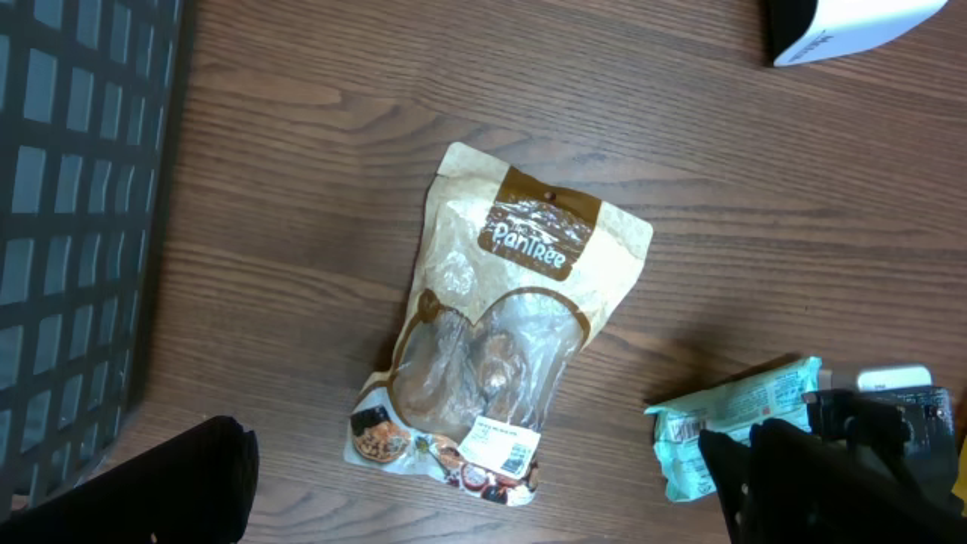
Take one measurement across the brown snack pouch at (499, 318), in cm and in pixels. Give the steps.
True size ~ 21.4 cm
Endpoints: (435, 477), (553, 187)
Size in pixels = sqrt((553 - 435)**2 + (477 - 187)**2) = 313 px
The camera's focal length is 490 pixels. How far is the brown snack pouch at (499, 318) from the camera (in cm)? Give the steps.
Depth = focal length * true size / size in pixels = 490 * 21.4 / 313 = 33.5 cm
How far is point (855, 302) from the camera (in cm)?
37.6
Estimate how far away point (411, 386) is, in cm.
32.1
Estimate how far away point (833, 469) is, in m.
0.072
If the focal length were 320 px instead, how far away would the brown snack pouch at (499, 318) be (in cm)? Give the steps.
Depth = focal length * true size / size in pixels = 320 * 21.4 / 313 = 21.9 cm
